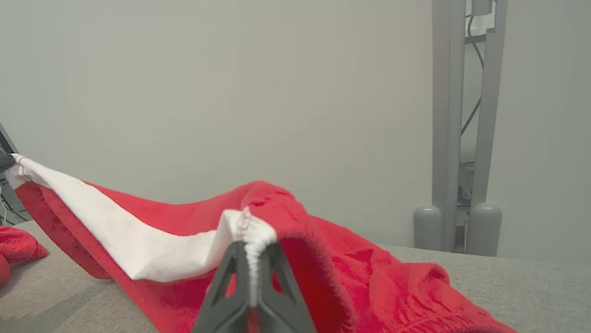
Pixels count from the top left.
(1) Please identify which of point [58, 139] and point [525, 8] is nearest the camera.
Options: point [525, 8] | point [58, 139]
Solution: point [525, 8]
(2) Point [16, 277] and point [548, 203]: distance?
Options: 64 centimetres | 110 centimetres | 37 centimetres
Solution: 64 centimetres
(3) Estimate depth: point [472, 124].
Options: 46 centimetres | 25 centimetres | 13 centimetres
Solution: 46 centimetres
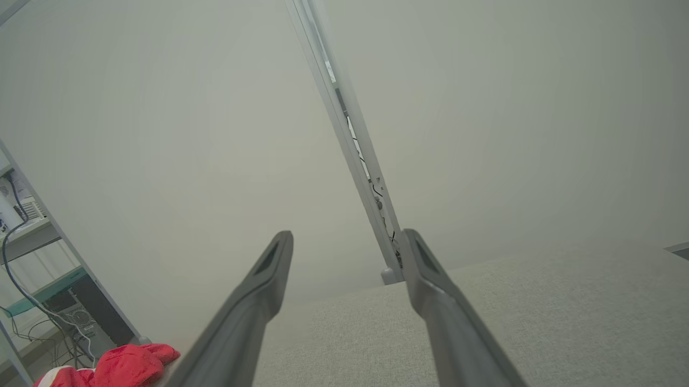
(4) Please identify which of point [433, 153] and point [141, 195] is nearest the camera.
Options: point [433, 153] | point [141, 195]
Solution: point [433, 153]
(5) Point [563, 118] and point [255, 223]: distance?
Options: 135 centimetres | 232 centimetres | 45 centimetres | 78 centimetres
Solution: 78 centimetres
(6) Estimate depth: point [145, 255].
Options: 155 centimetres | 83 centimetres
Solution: 83 centimetres
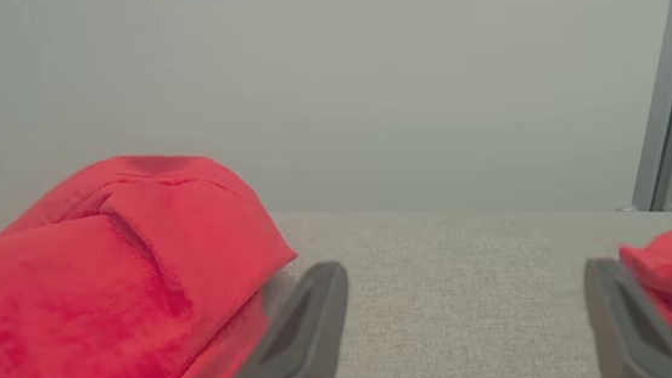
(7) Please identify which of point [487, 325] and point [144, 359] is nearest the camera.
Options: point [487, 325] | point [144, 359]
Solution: point [144, 359]
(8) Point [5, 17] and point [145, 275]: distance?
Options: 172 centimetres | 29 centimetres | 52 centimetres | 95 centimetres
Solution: 52 centimetres
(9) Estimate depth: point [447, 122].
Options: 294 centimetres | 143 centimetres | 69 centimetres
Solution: 69 centimetres
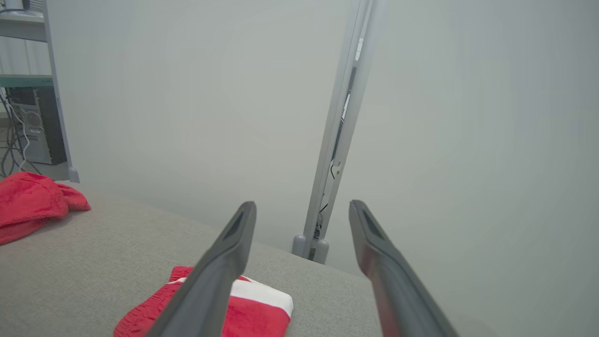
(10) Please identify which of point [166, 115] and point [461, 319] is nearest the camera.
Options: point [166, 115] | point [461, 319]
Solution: point [461, 319]
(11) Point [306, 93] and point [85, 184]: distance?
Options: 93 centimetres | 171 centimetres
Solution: 93 centimetres
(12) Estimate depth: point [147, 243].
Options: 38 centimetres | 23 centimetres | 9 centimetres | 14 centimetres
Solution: 38 centimetres
